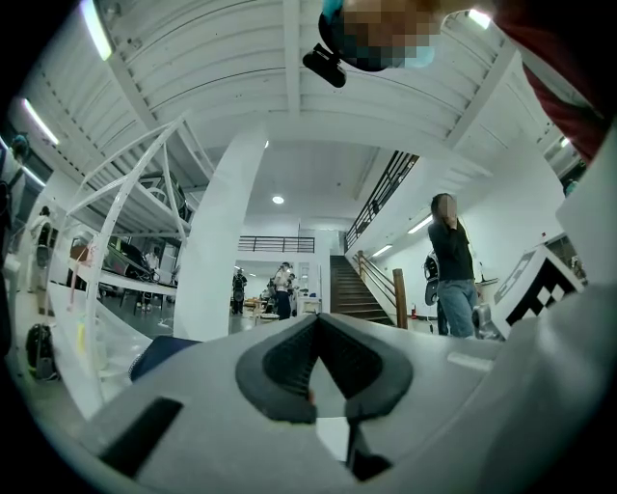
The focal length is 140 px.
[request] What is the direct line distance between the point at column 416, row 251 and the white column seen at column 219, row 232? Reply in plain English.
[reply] Between the point at column 416, row 251 and the white column seen at column 219, row 232, the distance is 4.76 meters.
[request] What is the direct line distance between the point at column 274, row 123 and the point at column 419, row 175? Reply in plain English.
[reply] Between the point at column 274, row 123 and the point at column 419, row 175, the distance is 2.42 meters.
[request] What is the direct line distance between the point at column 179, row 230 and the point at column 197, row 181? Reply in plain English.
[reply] Between the point at column 179, row 230 and the point at column 197, row 181, the distance is 0.59 meters.
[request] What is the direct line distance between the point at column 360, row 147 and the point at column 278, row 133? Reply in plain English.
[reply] Between the point at column 360, row 147 and the point at column 278, row 133, the distance is 4.24 meters.
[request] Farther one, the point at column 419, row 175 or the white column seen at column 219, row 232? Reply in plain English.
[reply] Given the point at column 419, row 175 and the white column seen at column 219, row 232, the farther one from the lens is the point at column 419, row 175.
